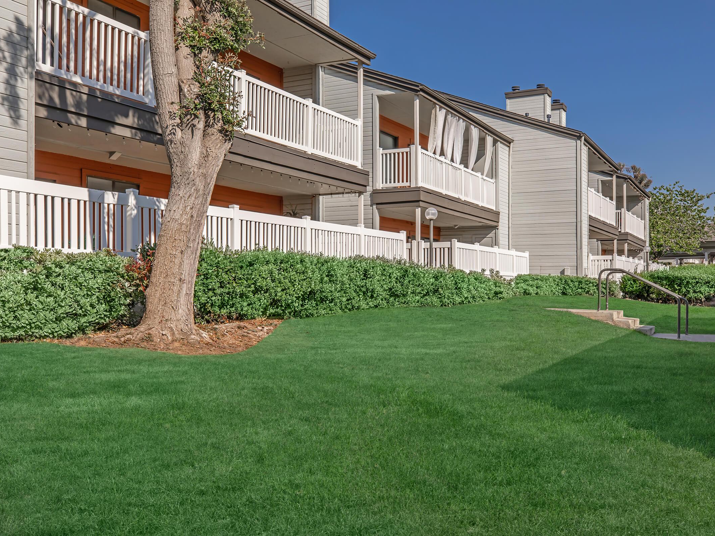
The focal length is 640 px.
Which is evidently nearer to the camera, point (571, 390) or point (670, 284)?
point (571, 390)

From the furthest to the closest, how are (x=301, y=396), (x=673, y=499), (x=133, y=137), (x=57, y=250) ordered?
(x=133, y=137) > (x=57, y=250) > (x=301, y=396) > (x=673, y=499)

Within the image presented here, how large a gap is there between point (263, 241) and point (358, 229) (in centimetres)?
364

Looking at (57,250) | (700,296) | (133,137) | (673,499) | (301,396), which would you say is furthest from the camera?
(700,296)

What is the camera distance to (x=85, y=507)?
3.24 meters

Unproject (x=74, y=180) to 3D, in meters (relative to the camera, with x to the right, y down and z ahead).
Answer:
(-6.08, -1.89, 13.57)

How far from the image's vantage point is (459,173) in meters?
22.7

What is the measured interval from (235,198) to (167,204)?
9.05m

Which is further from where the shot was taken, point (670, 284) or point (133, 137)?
point (670, 284)

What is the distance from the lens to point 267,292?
1161cm

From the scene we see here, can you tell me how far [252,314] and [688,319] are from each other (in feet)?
34.6

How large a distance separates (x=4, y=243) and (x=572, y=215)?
930 inches

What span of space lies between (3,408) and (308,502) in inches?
114

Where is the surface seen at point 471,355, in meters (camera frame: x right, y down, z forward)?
(1.44, 1.11, 8.06)

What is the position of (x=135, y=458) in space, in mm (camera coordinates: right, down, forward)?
(-1381, 1184, 3929)

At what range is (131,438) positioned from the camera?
430cm

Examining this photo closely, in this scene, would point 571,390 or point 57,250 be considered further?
point 57,250

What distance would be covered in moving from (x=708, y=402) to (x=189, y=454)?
15.0 ft

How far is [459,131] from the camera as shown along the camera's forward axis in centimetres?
2283

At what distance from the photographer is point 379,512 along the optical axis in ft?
10.8

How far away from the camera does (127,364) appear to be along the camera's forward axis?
22.1ft

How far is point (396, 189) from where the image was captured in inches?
769

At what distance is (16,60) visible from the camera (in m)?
9.93
